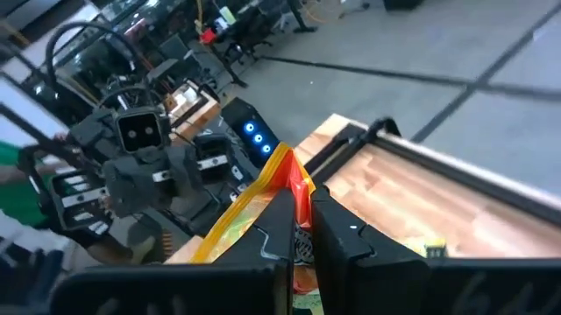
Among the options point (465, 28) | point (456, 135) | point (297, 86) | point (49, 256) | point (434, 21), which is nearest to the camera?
point (456, 135)

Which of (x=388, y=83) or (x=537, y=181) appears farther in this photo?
(x=388, y=83)

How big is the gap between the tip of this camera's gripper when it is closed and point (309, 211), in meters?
0.014

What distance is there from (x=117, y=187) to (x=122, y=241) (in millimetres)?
2785

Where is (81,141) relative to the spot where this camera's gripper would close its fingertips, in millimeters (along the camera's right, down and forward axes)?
(-237, -34, 215)

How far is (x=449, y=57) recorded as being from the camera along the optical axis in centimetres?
213.4

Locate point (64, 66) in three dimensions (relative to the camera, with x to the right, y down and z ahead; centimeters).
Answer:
(-325.4, -135.2, 428.9)

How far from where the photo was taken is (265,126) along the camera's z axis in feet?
7.399

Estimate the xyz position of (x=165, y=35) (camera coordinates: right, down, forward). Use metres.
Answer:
(-1.776, -1.875, 4.443)

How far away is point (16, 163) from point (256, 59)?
3.956 metres

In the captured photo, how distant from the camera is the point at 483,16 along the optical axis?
2259 millimetres

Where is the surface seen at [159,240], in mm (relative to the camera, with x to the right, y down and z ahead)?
(-949, 682, 2272)

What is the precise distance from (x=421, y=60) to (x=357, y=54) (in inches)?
32.82

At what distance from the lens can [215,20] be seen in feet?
12.825

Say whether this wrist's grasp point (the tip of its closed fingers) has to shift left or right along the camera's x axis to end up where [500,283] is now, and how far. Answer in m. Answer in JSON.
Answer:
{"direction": "right", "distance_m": 0.017}

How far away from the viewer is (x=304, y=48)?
13.239ft

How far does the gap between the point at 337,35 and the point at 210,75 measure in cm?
216.8

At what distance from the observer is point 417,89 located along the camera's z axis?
6.798ft

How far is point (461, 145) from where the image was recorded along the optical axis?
5.087 feet

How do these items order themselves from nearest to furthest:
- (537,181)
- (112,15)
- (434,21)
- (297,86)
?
(537,181) < (434,21) < (297,86) < (112,15)

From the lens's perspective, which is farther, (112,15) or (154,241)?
(112,15)

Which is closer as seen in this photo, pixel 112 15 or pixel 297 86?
pixel 297 86

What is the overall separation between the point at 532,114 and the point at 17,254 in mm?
3430

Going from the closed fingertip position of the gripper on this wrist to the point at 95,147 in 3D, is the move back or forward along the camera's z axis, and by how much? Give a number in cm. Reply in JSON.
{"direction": "forward", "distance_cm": 21.9}

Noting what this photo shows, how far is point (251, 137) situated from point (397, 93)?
1.174 meters

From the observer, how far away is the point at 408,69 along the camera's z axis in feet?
7.568

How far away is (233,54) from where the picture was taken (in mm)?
4817
